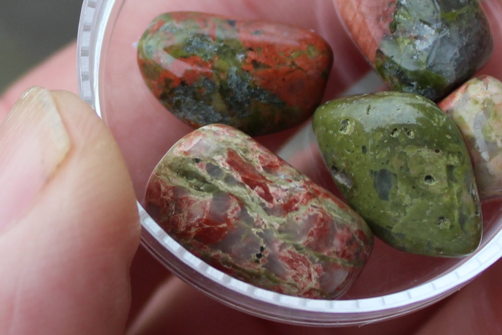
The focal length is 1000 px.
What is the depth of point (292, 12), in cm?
11.7
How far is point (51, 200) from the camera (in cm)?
8.4
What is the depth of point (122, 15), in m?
0.111
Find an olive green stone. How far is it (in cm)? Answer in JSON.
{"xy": [403, 171], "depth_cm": 9.3}
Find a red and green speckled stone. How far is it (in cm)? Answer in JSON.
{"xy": [257, 215], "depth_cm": 9.2}
